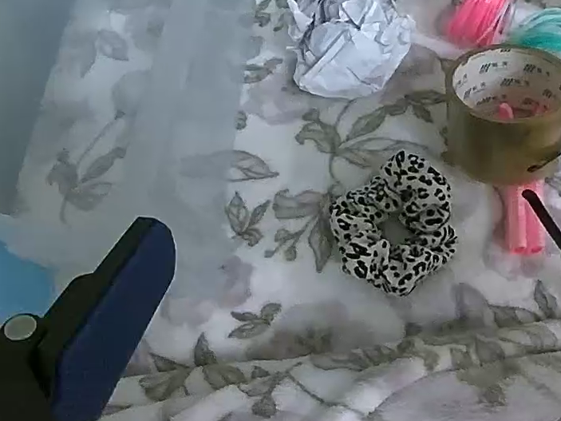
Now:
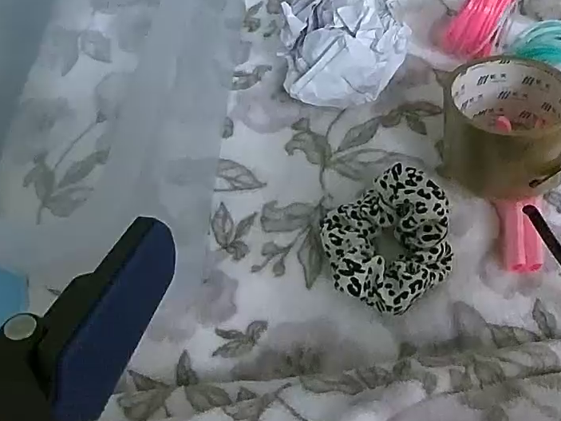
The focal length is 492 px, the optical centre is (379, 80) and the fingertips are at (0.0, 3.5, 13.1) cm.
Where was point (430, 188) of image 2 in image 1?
[431, 174]
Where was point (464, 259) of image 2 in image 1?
[467, 242]
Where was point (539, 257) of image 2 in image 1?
[540, 240]
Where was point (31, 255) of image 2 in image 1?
[56, 248]
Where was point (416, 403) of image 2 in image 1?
[418, 379]
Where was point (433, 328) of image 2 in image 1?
[437, 309]
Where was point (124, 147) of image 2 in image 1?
[142, 144]
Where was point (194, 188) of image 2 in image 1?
[208, 181]
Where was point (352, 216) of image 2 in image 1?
[359, 202]
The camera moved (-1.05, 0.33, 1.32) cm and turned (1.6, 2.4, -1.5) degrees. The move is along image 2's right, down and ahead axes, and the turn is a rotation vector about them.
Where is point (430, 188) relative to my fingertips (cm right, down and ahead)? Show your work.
Same point in image 1: (431, 174)
Lens distortion: small
With the camera's turn undone = (431, 174) rotated by (-1.6, -2.4, 1.5) degrees = (408, 189)
Disparity in x = 408 - 430 = -22 px
Pixels from centre = 408 - 379 = 29 px
Depth = (focal length · move right - pixels from centre · move ahead) / disparity = (492 · (-1.05) - 29 · 1.32) / (-22) = (-516.6 - 38.28) / (-22) = -554.88 / (-22) = 25.2 cm
Right of the camera = (x - centre x) · depth / focal length = (430 - 379) · 25.2 / 492 = 2.6 cm
Down from the camera = (y - centre y) · depth / focal length = (188 - 80) · 25.2 / 492 = 5.5 cm
Offset = (right, down, depth) - fingertips = (2.6, 5.5, 25.2) - (0.0, 3.5, 13.1) = (2.6, 2.0, 12.1) cm
If I closed now, would that point be between the fingertips? no
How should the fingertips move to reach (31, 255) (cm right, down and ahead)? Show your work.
Same point in image 1: (56, 248)
Lens distortion: too large to triangulate
Depth ≈ 11.7 cm
Right of the camera ≈ -10.8 cm
Down from the camera ≈ 5.4 cm
Offset = (right, down, depth) - fingertips = (-10.8, 5.4, 11.7) - (0.0, 3.5, 13.1) = (-10.8, 1.9, -1.4) cm
If I closed now, would that point be between the fingertips? no
